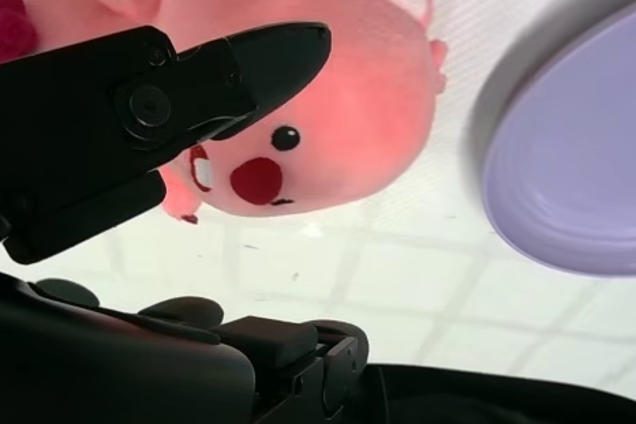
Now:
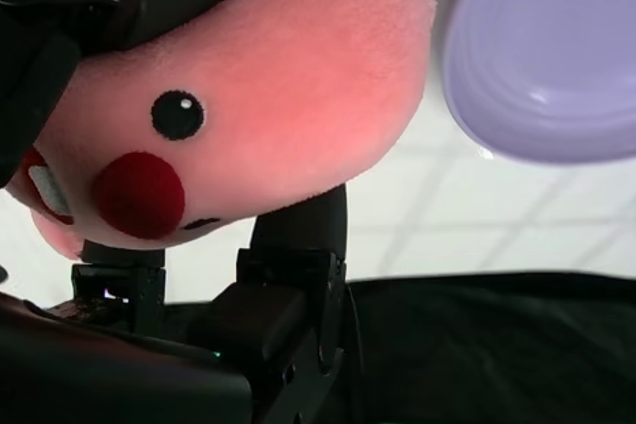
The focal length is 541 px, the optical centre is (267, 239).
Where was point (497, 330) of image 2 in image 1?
out of view
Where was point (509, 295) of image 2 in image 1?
[542, 421]
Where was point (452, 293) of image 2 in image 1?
[485, 410]
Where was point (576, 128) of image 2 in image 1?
[595, 245]
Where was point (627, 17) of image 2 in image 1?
[633, 160]
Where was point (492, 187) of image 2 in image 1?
[523, 290]
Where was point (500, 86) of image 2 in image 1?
[531, 201]
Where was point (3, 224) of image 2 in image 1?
[112, 259]
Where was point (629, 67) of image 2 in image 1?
out of view
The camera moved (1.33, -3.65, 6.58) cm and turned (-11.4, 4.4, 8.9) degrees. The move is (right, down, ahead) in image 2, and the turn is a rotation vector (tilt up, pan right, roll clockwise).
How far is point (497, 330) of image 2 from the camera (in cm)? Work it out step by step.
Same point in image 1: out of view, so can't triangulate
Depth by eye: about 79.0 cm
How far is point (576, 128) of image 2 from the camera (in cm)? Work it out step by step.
Same point in image 1: (595, 245)
Lens distortion: small
Corrected for the turn = (595, 245) rotated by (11.4, -4.4, -8.9) degrees = (537, 91)
Disparity in x = 537 - 576 = -39 px
Pixels from centre = 537 - 267 = 270 px
Depth = (focal length * move right - pixels from centre * move ahead) / disparity = (541 * 1.33 - 270 * 6.58) / (-39) = (719.53 - 1776.6) / (-39) = -1057.07 / (-39) = 27.1 cm
